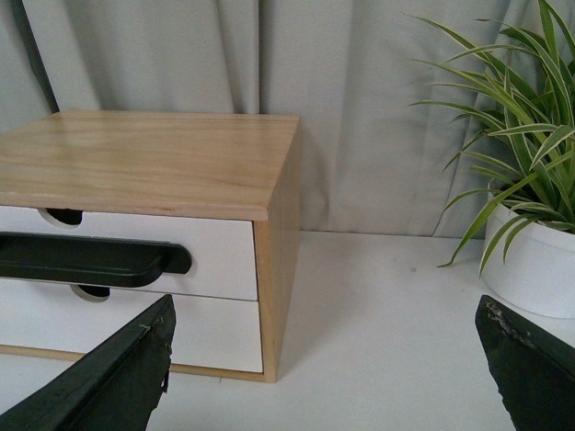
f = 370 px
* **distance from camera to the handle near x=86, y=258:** 285 millimeters
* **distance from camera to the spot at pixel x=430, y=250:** 577 millimeters
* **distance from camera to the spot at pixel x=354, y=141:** 535 millimeters
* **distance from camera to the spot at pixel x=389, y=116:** 512 millimeters
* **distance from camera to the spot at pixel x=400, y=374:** 386 millimeters
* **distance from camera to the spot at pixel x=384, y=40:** 464 millimeters
